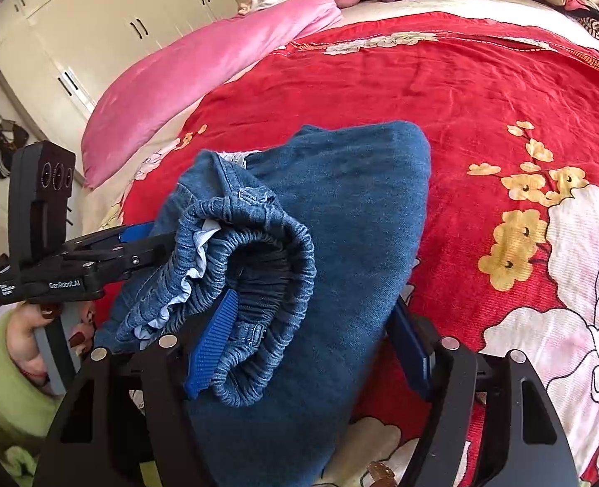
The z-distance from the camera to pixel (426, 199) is 11.8 cm.
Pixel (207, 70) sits 54.9 cm from the camera.
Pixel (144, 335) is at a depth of 12.1 cm.
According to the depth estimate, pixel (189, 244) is 10.2 cm from the camera.
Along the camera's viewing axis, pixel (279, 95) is 27.8 cm out.
